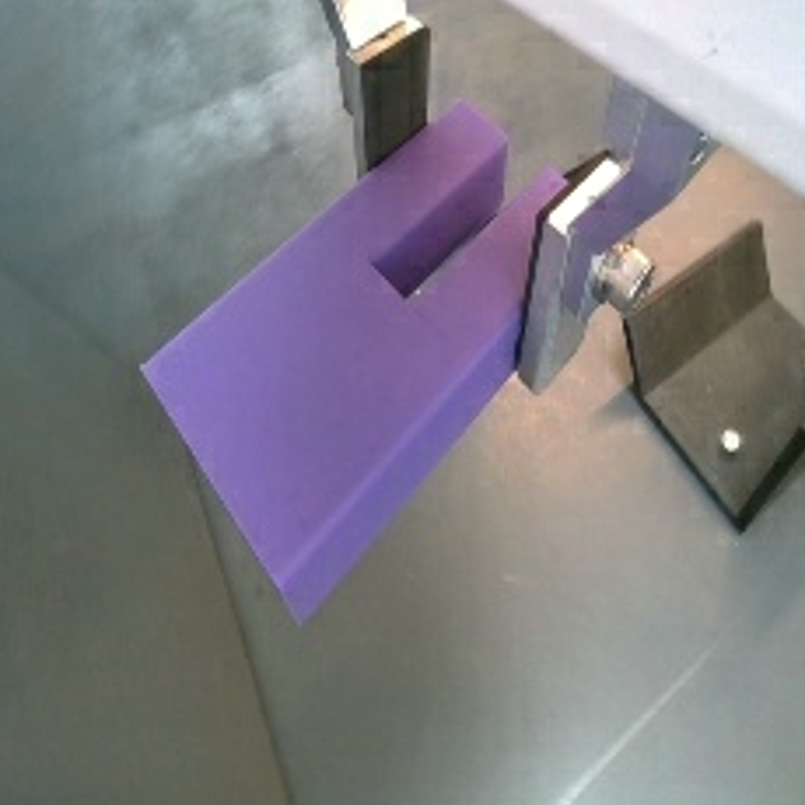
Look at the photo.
Q: Tell me the actual length of the lavender-purple elongated block at [323, 390].
[1] 1.8 in [2] 2.8 in [3] 4.2 in
A: 3
